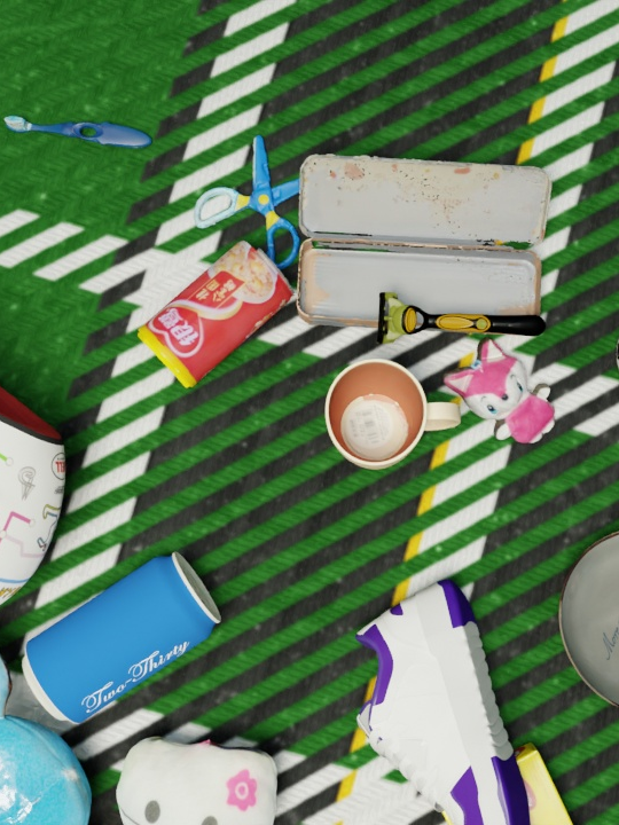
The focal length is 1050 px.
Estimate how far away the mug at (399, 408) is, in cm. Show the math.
Edge pixels: (324, 413), (461, 413)
True size ~ 11.4 cm
Size in the image = 461 - 324 = 137 px
Distance from the camera = focal length * true size / size in the image = 1050 * 11.4 / 137 = 87.4 cm
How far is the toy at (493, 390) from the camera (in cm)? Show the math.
Edge pixels: (476, 352), (552, 428)
True size ~ 9.3 cm
Size in the image = sqrt((552 - 476)**2 + (428 - 352)**2) = 107 px
Distance from the camera = focal length * true size / size in the image = 1050 * 9.3 / 107 = 91.3 cm
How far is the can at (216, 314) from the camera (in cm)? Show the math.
Edge pixels: (160, 361), (273, 262)
True size ~ 12.9 cm
Size in the image = sqrt((273 - 160)**2 + (361 - 262)**2) = 150 px
Distance from the camera = focal length * true size / size in the image = 1050 * 12.9 / 150 = 90.3 cm
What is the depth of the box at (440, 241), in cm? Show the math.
Edge pixels: (298, 221), (547, 221)
True size ~ 21.7 cm
Size in the image = 547 - 298 = 249 px
Distance from the camera = focal length * true size / size in the image = 1050 * 21.7 / 249 = 91.5 cm
